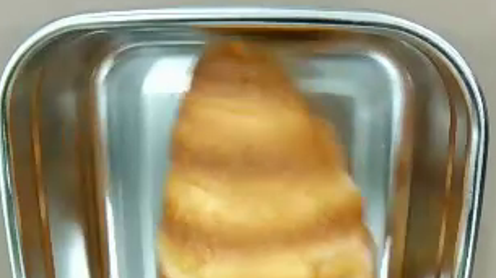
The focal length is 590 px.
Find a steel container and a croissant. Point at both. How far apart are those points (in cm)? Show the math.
Steel container: pixel (21, 129), depth ≈ 15.3 cm
Croissant: pixel (264, 244), depth ≈ 15.1 cm
Gap in the image plane ≈ 7.2 cm
Depth gap = 15.3 - 15.1 = 0.2 cm
Straight-line distance = √(gap in the image plane² + depth gap²) = √(7.2² + 0.2²) = 7.2 cm
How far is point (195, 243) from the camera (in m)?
0.153
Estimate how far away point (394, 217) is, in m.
0.196
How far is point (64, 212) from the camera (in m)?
0.183
